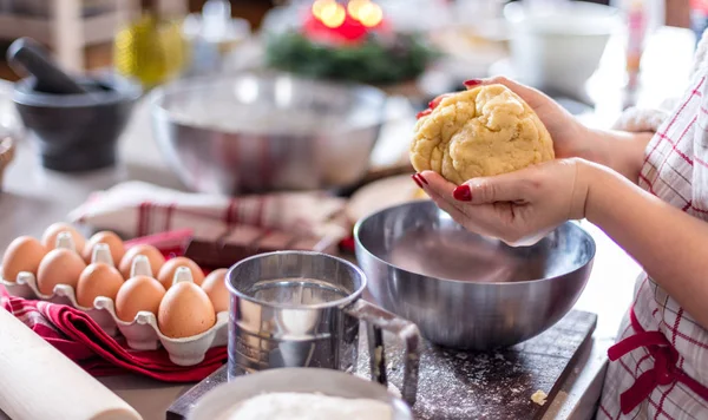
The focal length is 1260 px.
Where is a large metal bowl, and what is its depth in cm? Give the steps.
Position in the image: (470, 277)
Edge pixels: (356, 256), (578, 294)
Apparent size = sqrt((578 - 356)^2 + (294 - 256)^2) = 225 px
True size: about 21.1 cm
Distance from the camera = focal length * true size / apparent size = 1260 * 21.1 / 225 = 118.2 cm
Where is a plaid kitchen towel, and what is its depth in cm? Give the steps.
Position in the image: (211, 212)
Edge pixels: (74, 210), (346, 217)
Apparent size = sqrt((346 - 74)^2 + (217 - 210)^2) = 272 px
True size: about 32.3 cm
Distance from the camera = focal length * true size / apparent size = 1260 * 32.3 / 272 = 149.6 cm
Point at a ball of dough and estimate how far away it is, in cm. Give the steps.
Position in the image: (479, 136)
Edge pixels: (411, 144), (545, 129)
Apparent size = sqrt((545 - 411)^2 + (144 - 129)^2) = 135 px
True size: about 12.2 cm
Distance from the camera = focal length * true size / apparent size = 1260 * 12.2 / 135 = 113.9 cm
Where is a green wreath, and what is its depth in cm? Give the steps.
Position in the image: (351, 58)
Edge pixels: (266, 54), (431, 61)
Apparent size = sqrt((431 - 266)^2 + (61 - 54)^2) = 165 px
True size: about 28.1 cm
Distance from the camera = focal length * true size / apparent size = 1260 * 28.1 / 165 = 214.6 cm
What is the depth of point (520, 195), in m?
1.098
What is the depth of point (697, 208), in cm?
111.6
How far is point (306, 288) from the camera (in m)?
1.110
